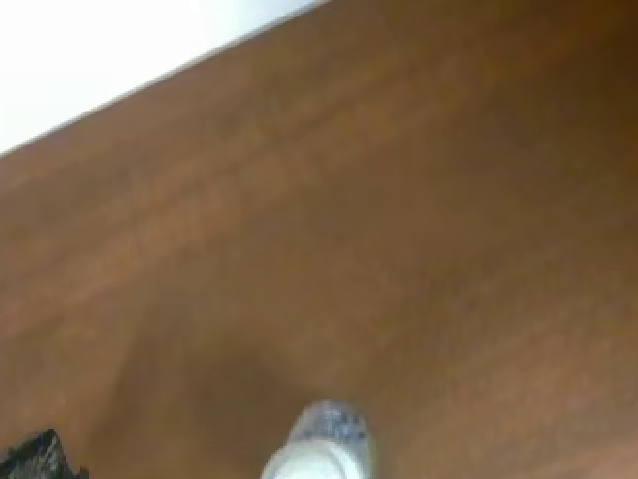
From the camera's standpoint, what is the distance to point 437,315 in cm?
44.0

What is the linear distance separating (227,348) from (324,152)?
0.546 ft

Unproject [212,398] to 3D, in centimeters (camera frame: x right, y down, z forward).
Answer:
(-7.3, 11.0, 44.2)

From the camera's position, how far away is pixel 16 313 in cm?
48.5

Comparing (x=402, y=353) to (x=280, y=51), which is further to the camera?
(x=280, y=51)

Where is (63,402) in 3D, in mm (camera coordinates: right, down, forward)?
(-179, 114, 457)

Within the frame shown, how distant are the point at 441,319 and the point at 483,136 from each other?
14.9 centimetres

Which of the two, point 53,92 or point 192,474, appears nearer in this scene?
point 192,474

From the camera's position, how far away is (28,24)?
441 mm

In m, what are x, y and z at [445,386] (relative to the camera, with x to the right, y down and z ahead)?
(0.086, 0.100, 0.422)

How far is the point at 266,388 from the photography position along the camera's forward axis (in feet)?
1.44

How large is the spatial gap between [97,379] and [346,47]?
1.059ft

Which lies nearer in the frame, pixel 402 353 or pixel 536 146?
pixel 402 353

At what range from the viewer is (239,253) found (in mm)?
476

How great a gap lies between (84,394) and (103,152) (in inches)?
7.54

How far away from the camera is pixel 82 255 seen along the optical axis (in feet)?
1.62

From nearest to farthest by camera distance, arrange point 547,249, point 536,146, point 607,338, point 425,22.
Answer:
point 607,338, point 547,249, point 536,146, point 425,22

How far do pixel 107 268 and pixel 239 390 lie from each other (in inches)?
5.52

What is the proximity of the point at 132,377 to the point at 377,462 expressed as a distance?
181 millimetres

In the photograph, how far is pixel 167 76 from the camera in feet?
1.77

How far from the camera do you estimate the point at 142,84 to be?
21.20 inches

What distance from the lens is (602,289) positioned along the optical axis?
0.43 metres

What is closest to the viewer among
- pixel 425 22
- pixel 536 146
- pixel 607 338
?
pixel 607 338
